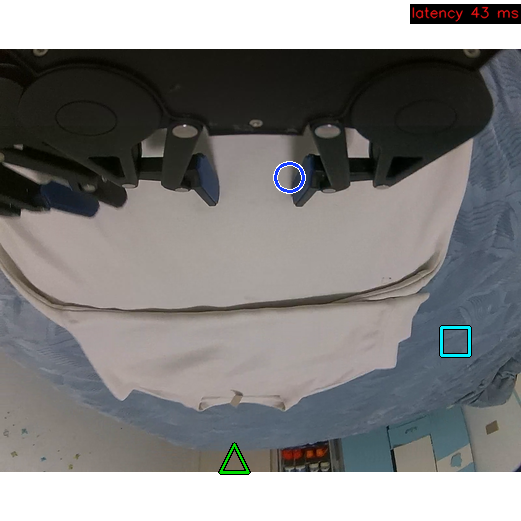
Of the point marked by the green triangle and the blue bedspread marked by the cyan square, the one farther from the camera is the point marked by the green triangle.
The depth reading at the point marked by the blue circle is 138 mm.
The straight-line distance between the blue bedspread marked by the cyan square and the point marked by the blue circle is 409 mm.
